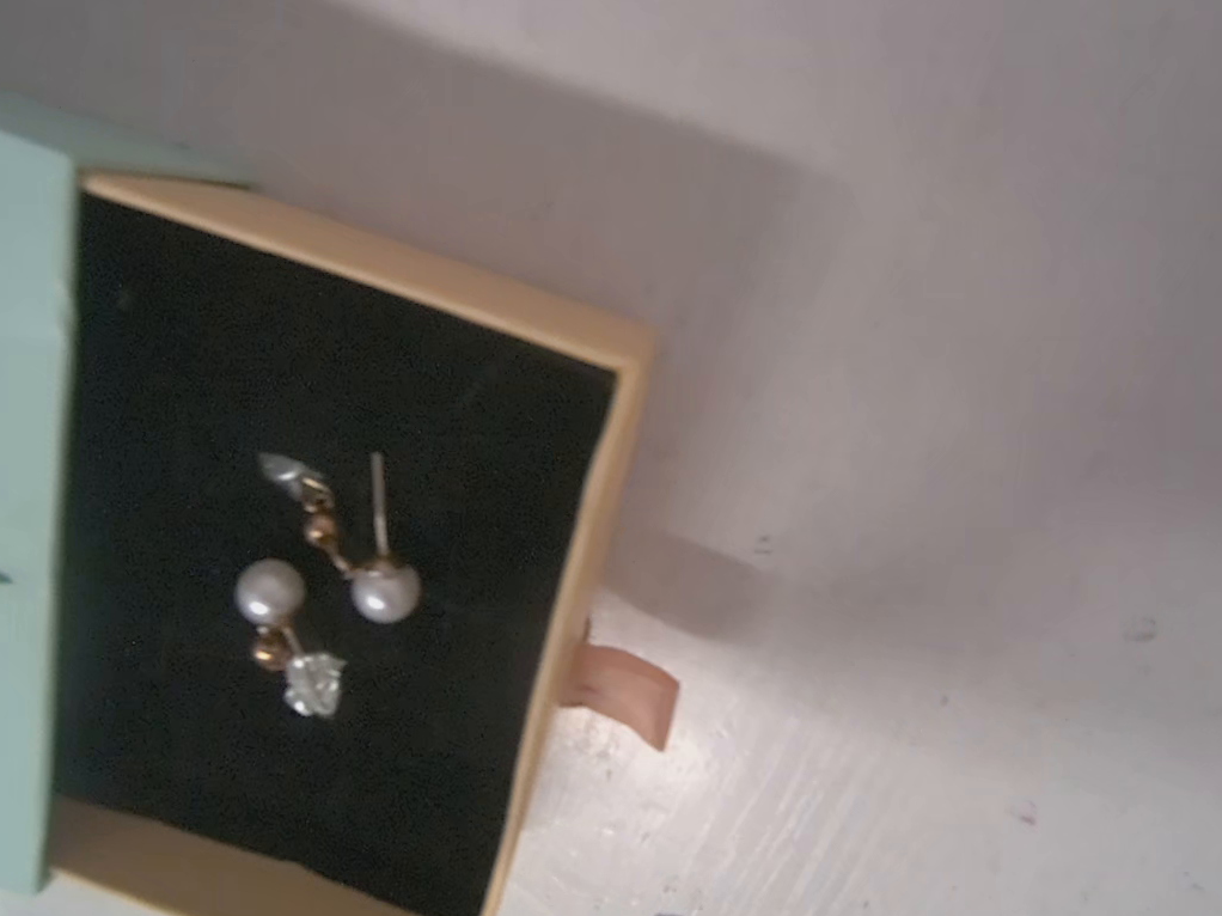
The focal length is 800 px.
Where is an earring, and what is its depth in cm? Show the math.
Pixel: (270, 591)
Edges: (250, 564), (327, 717)
Span in the image = sqrt((327 - 250)**2 + (717 - 564)**2) = 171 px
Actual span ~ 2.6 cm
Distance = focal length * actual span / span in the image = 800 * 2.6 / 171 = 12.2 cm
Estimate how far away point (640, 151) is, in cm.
10.1
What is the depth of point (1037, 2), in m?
0.092
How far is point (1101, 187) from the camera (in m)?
0.097
